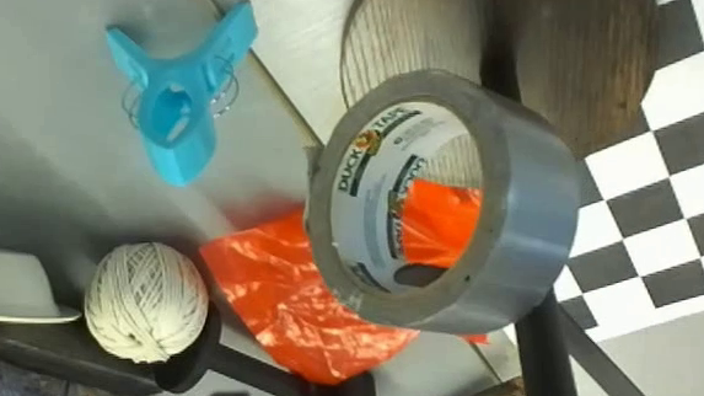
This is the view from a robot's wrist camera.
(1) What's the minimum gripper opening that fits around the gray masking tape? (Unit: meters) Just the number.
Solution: 0.114
